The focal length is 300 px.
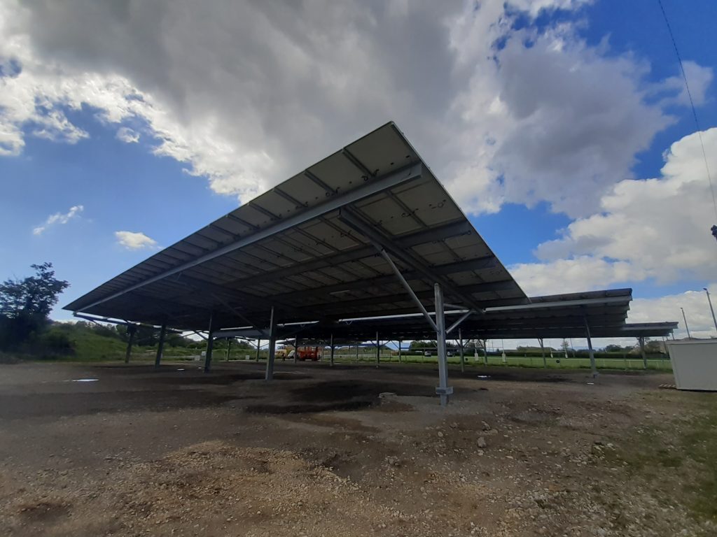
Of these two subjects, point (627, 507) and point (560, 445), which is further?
point (560, 445)

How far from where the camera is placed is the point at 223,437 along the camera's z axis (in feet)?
22.4

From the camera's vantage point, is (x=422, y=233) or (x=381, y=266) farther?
(x=381, y=266)

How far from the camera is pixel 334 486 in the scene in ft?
15.1

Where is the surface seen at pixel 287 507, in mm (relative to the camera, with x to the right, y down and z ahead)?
(-920, 3103, 3918)

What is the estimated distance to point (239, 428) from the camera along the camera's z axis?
764 centimetres

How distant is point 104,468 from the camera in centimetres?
494

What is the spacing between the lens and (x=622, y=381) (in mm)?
21266

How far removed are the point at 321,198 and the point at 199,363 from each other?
1784 inches

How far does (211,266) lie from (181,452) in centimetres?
990

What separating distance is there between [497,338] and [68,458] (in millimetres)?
40830

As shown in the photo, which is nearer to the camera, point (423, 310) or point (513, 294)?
point (423, 310)

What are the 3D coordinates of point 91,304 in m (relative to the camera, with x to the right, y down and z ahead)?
(-22.91, 3.09, 25.97)

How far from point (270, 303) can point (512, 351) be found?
241ft

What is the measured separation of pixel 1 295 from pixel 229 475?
50339mm

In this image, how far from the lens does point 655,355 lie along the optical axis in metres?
55.3

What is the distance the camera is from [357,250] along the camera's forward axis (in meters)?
11.7

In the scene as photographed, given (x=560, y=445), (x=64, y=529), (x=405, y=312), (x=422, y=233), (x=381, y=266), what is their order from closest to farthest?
1. (x=64, y=529)
2. (x=560, y=445)
3. (x=422, y=233)
4. (x=381, y=266)
5. (x=405, y=312)

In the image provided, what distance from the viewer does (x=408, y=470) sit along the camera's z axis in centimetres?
518

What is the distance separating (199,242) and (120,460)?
8.28 m

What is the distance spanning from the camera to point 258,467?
16.9 ft

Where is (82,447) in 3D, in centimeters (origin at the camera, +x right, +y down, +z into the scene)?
(-536, 349, 588)

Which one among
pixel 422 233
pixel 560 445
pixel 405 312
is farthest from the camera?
pixel 405 312
